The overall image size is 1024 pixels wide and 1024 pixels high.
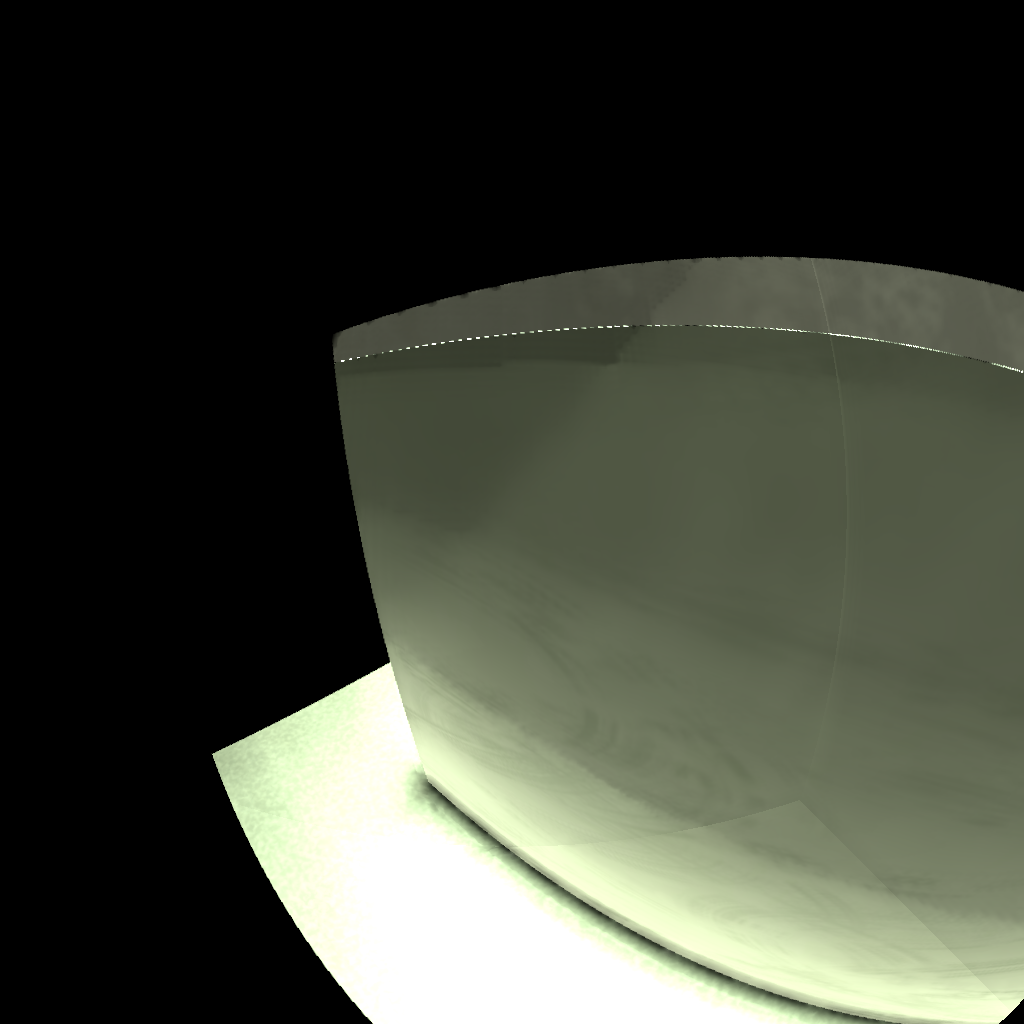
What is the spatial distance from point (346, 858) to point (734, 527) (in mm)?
2811

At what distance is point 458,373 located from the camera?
107.3 centimetres

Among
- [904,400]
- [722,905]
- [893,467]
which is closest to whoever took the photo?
[904,400]

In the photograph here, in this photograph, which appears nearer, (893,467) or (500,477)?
(893,467)

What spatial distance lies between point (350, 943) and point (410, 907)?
1.416 feet

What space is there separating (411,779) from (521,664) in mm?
2024

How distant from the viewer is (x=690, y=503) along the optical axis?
2.434ft

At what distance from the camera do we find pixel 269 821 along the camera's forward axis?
2038mm

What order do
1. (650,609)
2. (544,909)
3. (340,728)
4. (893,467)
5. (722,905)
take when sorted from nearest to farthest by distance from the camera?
(893,467) → (650,609) → (722,905) → (544,909) → (340,728)

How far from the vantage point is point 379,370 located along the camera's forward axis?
1338mm

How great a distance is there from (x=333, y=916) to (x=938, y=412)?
10.275ft

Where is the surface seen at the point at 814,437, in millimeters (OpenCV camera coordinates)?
(476, -117, 547)

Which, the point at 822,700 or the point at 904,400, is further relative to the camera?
the point at 822,700

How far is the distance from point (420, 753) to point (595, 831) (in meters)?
1.418

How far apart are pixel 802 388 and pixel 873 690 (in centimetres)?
57.0

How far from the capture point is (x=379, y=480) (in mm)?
1549

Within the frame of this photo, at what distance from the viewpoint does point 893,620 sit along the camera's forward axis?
50.2cm

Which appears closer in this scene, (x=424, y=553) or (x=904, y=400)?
(x=904, y=400)

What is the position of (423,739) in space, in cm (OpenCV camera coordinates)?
(-51.4, 132.2, 219.9)

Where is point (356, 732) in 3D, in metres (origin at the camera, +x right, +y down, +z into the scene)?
(-1.239, 1.757, 2.928)

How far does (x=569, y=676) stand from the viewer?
112.6 cm

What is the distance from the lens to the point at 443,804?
2.335 metres

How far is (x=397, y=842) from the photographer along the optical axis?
80.12 inches
